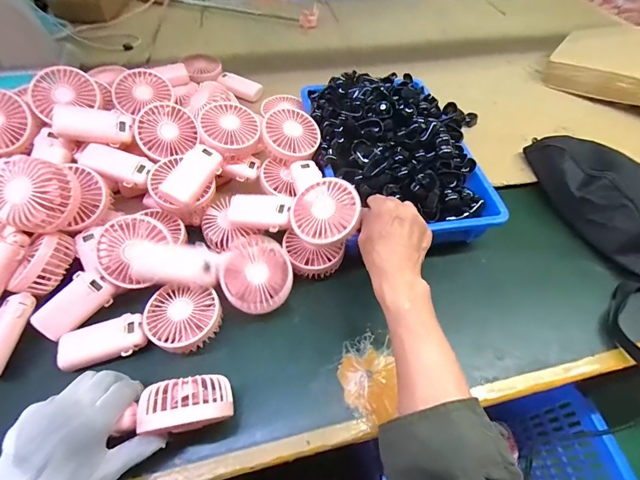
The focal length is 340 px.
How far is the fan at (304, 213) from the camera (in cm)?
44.9
